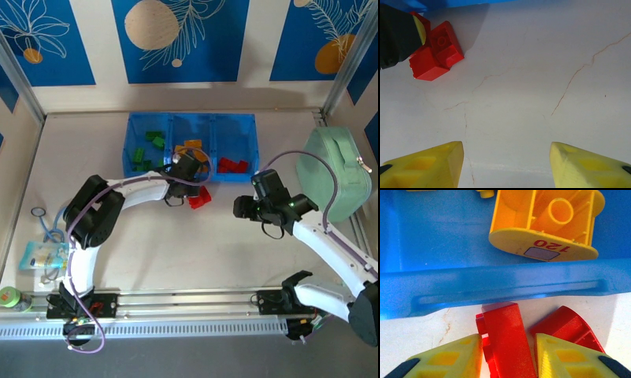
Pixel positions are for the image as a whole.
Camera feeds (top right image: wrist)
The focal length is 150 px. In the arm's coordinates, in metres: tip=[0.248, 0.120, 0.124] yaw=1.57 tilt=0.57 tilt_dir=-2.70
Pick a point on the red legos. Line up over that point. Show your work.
Red legos: at (439, 51)
Where the gripper would land: (529, 123)
Error right in the image: about -0.123 m
Error up in the image: about 0.099 m
Image right, in the arm's axes = (cos(yaw), sin(yaw)) = (cos(1.57), sin(1.57)) = (0.001, 1.000)
Image up, in the arm's axes = (-sin(yaw), cos(yaw)) = (-1.000, 0.001)
Move = error right * image right + error up * image up = -0.123 * (0.001, 1.000) + 0.099 * (-1.000, 0.001) = (-0.099, -0.123) m
Goal = tip + move = (0.248, 0.120) + (-0.099, -0.123) = (0.149, -0.003) m
Distance to move = sqrt((-0.099)^2 + (-0.123)^2) = 0.158 m
Already lined up (within 0.02 m)? 0.158 >= 0.02, so no
